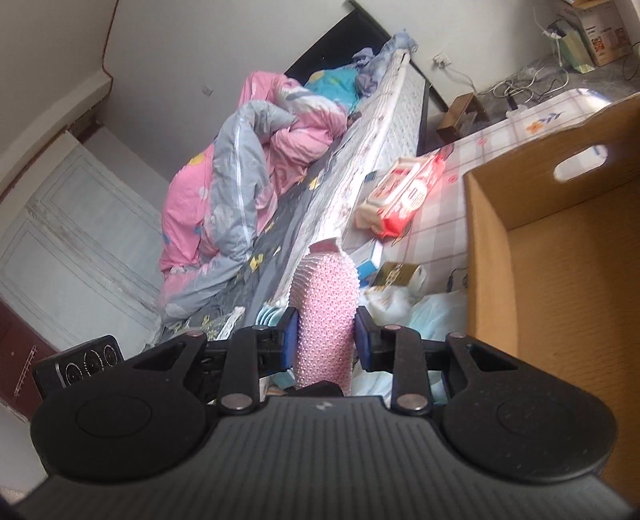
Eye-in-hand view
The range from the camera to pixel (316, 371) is 122 millimetres.
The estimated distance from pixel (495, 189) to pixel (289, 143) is 946 millimetres.
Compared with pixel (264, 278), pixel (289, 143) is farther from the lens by 379 millimetres.
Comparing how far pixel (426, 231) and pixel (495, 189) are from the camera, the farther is pixel (426, 231).
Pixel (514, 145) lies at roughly 438 millimetres from the camera.
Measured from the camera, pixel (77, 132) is 2595 millimetres away.
